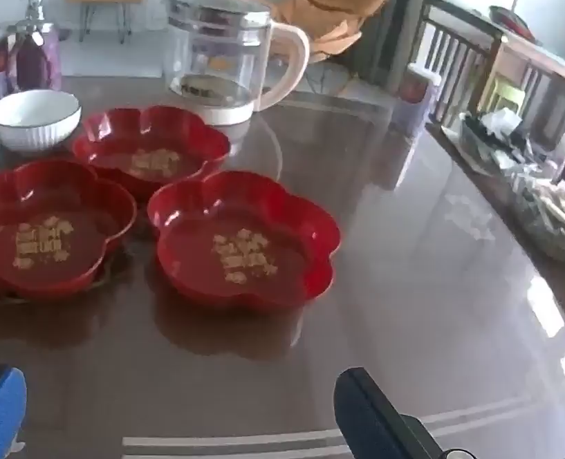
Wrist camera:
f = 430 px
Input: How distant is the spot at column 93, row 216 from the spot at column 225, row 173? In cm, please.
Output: 14.3cm
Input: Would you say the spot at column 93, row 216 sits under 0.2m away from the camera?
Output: no
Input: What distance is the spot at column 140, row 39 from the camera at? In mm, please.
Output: 2559mm
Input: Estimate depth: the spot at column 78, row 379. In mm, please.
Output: 269mm
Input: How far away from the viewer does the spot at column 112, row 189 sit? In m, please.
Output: 0.382m
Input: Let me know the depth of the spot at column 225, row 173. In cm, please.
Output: 44.1cm
